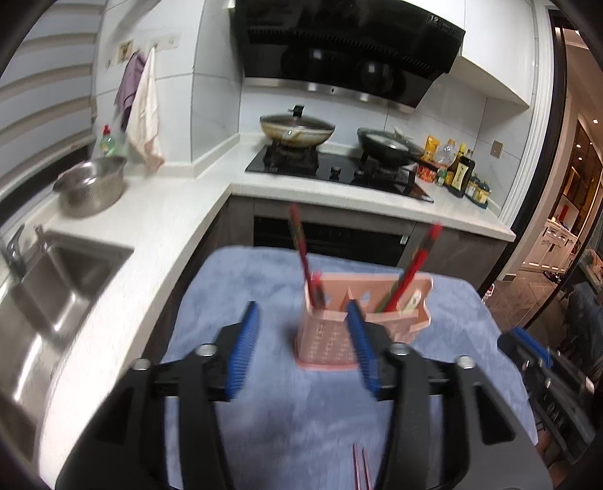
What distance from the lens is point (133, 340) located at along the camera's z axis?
0.252 m

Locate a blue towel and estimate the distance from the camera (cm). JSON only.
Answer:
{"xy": [264, 286], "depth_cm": 45.5}

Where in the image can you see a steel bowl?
[92,186]

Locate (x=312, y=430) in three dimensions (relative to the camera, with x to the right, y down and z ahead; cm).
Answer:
(1.5, 24.9, 23.6)

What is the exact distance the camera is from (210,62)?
57.1 cm

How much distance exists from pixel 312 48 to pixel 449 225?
3.127 feet

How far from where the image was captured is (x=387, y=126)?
1.108 meters

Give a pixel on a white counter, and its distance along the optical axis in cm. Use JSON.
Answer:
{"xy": [158, 211], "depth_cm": 52.3}

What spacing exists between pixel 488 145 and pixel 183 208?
1.590 metres

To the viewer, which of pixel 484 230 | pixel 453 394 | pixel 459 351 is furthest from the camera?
pixel 484 230

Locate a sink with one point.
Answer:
(45, 301)

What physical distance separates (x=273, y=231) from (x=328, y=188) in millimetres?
253

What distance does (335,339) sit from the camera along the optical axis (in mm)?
271

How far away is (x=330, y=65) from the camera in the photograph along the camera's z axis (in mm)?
827

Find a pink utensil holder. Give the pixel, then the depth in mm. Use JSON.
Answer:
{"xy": [331, 339], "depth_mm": 270}

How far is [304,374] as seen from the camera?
311 mm

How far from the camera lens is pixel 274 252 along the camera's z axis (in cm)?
54.0

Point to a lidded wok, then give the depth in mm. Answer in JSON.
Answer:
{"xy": [297, 128], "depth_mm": 789}

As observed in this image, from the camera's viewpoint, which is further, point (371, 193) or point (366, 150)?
point (366, 150)

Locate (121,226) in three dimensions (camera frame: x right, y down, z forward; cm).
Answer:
(-44.8, -4.5, 44.9)

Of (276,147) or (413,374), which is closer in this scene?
(413,374)

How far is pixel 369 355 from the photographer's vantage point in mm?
75

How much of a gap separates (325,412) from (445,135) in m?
1.487
